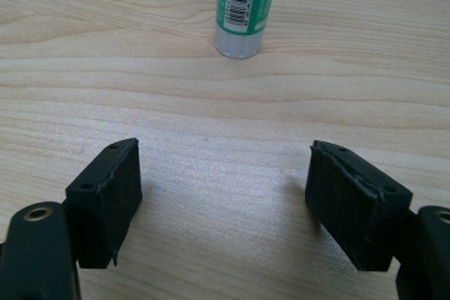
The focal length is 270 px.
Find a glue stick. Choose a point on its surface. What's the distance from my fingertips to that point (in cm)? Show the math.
Where the fingertips would meet: pixel (223, 165), depth: about 11.2 cm
Glue stick: pixel (241, 14), depth: about 11.9 cm
Forward = object depth - fingertip depth = 11.9 - 11.2 = 0.7 cm
Right of the fingertips: about 0.9 cm
Down from the fingertips: about -6.6 cm
Total distance = sqrt(forward^2 + right^2 + down^2) = sqrt(0.7^2 + 0.9^2 + (-6.6)^2) = 6.7 cm
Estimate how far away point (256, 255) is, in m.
0.10
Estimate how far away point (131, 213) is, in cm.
8.4
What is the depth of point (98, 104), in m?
0.13
